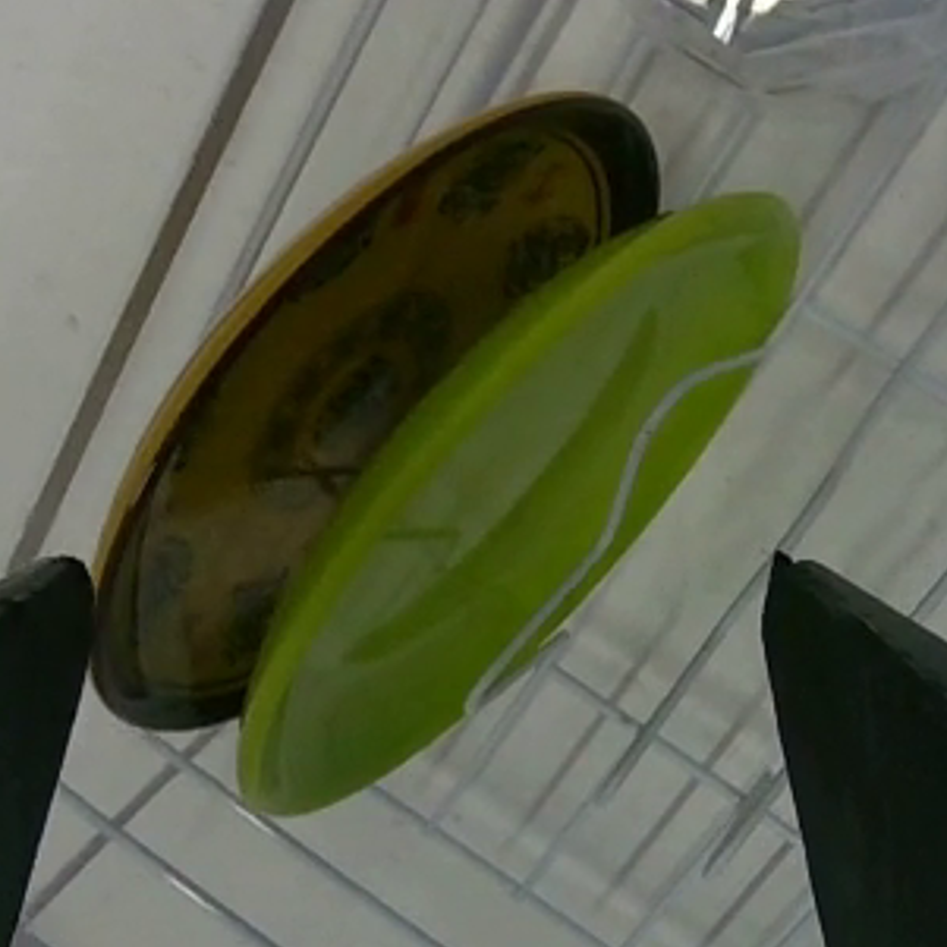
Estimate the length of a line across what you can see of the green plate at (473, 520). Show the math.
Physical size: about 13.4 cm
Edge pixels: (244, 790), (769, 196)
Size in the image = sqrt((769 - 244)^2 + (790 - 196)^2) = 793 px
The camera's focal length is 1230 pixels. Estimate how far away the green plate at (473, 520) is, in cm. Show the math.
Distance = focal length * physical size / size in the image = 1230 * 13.4 / 793 = 20.8 cm
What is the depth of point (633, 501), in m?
0.24
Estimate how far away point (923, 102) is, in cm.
27.2
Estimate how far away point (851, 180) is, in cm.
28.0
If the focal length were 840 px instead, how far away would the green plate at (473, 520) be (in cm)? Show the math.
Distance = focal length * physical size / size in the image = 840 * 13.4 / 793 = 14.2 cm
